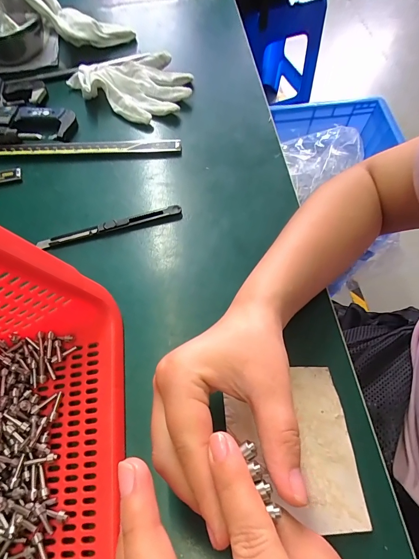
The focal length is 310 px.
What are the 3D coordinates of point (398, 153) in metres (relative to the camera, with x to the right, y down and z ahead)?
(0.154, -0.101, 0.271)

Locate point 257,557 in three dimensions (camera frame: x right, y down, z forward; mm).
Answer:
(18, 102, 105)

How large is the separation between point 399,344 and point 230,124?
1.046 ft

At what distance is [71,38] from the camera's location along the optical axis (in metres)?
0.410

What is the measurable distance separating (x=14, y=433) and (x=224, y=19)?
0.565 m

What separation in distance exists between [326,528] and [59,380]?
8.77 inches

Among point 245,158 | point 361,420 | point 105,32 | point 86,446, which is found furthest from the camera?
point 105,32

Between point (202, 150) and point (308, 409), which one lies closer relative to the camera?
point (308, 409)

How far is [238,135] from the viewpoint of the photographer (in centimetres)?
38.3

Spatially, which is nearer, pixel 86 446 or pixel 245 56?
pixel 86 446

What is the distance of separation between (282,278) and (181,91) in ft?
0.981

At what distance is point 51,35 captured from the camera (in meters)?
0.443

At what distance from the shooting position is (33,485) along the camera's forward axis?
0.663 ft

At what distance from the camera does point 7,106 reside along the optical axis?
36.9cm

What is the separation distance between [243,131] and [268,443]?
1.150 ft

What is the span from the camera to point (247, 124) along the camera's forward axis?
15.14 inches

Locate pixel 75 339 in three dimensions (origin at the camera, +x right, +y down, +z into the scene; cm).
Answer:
(-11.5, 5.2, 25.3)

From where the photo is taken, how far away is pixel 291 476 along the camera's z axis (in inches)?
5.22

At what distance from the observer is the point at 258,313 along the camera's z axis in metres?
0.188

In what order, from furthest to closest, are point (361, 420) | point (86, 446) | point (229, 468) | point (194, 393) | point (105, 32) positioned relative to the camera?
point (105, 32) → point (361, 420) → point (86, 446) → point (194, 393) → point (229, 468)

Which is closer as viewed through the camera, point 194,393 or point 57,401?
point 194,393

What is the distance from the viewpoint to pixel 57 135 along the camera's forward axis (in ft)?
1.172

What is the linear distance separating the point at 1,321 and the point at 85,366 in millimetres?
73
